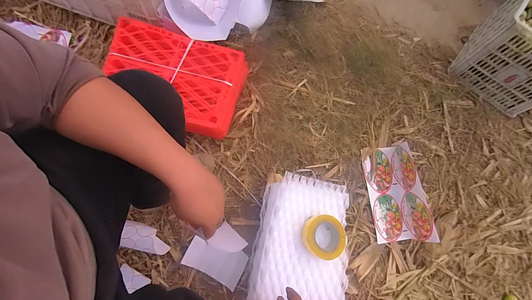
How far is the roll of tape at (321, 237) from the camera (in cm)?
69.2
